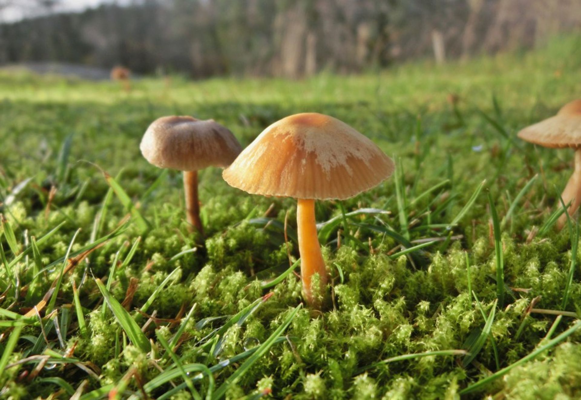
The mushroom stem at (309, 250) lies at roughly 15 centimetres from the camera.
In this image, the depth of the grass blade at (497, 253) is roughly 14 centimetres.
